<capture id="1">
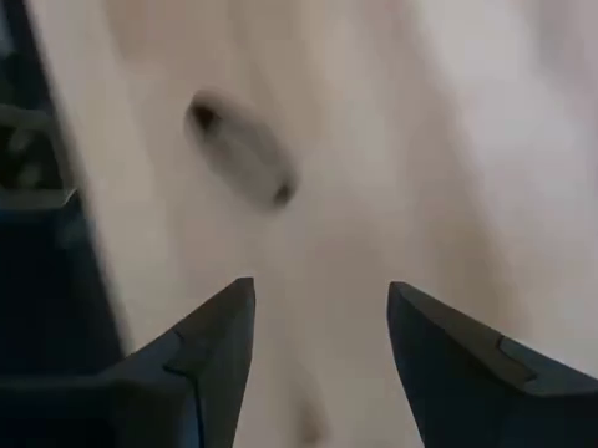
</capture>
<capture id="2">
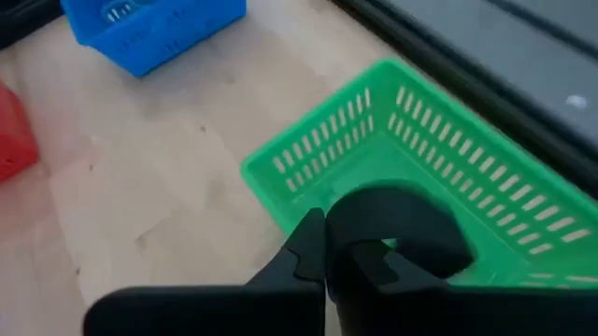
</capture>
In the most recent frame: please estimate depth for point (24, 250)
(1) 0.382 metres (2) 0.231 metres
2

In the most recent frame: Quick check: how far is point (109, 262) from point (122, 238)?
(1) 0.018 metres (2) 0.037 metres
1

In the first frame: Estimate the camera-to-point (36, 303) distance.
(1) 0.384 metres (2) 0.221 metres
2

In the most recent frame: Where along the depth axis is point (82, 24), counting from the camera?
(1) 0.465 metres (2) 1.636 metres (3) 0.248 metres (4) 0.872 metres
3

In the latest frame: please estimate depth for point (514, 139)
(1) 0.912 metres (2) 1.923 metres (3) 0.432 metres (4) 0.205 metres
4

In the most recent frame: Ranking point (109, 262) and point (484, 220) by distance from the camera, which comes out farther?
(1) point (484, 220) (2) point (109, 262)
2

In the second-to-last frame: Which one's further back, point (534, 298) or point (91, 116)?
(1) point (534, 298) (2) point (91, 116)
2

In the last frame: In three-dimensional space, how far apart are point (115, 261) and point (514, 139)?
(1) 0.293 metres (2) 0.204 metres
1

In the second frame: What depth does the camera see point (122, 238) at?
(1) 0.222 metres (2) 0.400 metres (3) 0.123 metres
1

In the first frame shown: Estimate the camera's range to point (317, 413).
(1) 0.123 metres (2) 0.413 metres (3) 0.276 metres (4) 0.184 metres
4

